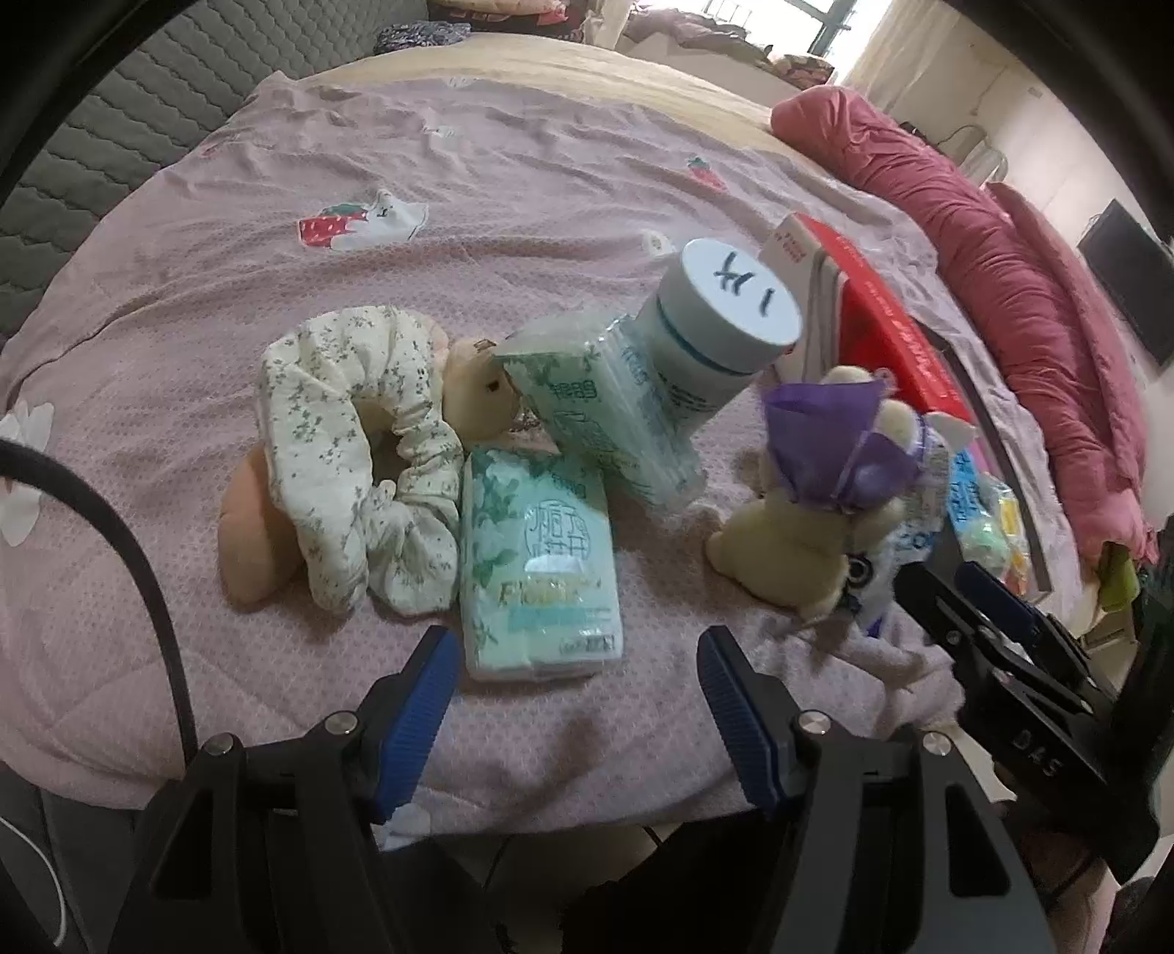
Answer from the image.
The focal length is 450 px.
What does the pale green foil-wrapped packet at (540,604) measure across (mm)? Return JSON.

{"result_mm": 50}

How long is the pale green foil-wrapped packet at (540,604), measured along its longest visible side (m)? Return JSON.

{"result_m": 0.08}

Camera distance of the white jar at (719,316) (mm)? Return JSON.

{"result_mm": 118}

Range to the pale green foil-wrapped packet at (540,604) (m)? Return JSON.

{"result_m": 0.13}

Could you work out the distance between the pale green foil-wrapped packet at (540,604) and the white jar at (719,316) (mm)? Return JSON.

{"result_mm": 101}

